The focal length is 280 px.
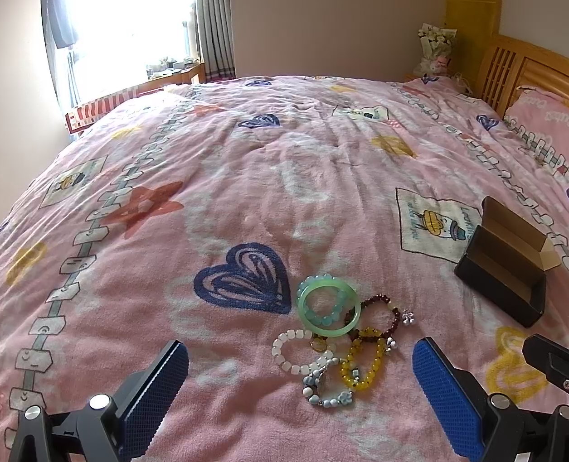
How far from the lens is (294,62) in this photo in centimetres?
170.8

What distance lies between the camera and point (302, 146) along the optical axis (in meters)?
0.63

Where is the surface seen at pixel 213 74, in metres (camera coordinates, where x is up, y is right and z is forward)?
(1.429, -0.639, 2.171)

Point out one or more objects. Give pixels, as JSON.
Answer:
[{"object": "white bead bracelet", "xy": [293, 352]}, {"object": "yellow bead bracelet", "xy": [361, 364]}, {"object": "dark red bead bracelet", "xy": [384, 312]}, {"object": "green bangle", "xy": [329, 311]}]

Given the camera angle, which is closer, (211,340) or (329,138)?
(211,340)

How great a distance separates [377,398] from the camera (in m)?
0.24

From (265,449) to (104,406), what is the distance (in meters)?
0.21

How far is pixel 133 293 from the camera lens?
33.0cm

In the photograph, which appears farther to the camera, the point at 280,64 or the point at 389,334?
the point at 280,64

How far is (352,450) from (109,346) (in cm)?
29.8

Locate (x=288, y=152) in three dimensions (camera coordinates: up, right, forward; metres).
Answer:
(0.177, 0.008, 0.611)

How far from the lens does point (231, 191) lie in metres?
0.50

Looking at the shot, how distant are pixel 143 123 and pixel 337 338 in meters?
0.93

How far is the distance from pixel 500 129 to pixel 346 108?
642mm

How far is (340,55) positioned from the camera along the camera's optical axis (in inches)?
64.39

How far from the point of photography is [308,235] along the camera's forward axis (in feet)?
1.33

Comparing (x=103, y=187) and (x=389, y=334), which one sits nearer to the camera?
(x=389, y=334)

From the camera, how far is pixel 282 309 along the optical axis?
0.33m
